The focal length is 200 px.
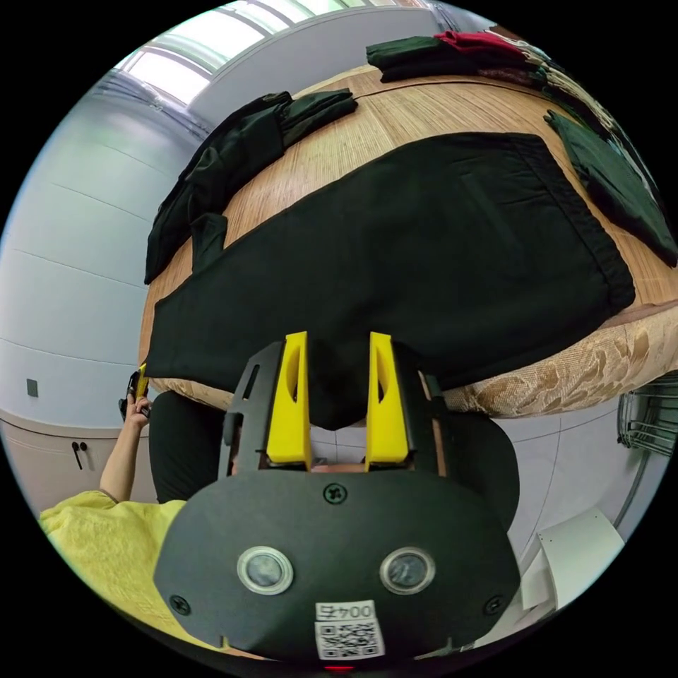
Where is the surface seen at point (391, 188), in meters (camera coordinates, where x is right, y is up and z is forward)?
(0.072, 0.215, 0.218)

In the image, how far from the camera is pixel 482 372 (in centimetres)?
15.5

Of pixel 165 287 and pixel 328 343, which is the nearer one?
pixel 328 343

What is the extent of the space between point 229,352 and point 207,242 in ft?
1.32

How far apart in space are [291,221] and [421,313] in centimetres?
27.3

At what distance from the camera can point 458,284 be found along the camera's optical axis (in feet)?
0.56

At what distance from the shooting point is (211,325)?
0.35m

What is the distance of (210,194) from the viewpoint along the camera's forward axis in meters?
0.45

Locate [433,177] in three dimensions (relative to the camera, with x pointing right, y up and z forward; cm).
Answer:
(12.7, 22.7, 19.4)

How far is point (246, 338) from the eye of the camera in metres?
0.29

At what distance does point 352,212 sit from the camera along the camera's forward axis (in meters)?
0.24

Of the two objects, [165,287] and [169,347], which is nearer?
[169,347]

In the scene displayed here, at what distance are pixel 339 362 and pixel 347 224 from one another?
0.19 m

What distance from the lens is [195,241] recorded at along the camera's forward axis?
0.50m

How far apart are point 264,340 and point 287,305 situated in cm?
6.2

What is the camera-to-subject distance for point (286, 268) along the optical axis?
0.28 metres

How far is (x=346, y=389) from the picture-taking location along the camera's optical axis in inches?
8.20

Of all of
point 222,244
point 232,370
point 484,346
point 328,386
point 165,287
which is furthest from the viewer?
point 165,287

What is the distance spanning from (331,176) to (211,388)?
0.50 metres

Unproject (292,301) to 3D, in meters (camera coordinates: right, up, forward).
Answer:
(-0.065, 0.058, 0.263)

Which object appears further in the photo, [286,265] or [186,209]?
[186,209]

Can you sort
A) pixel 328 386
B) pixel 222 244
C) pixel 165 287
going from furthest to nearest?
pixel 165 287 > pixel 222 244 > pixel 328 386

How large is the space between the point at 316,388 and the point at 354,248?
0.18 m
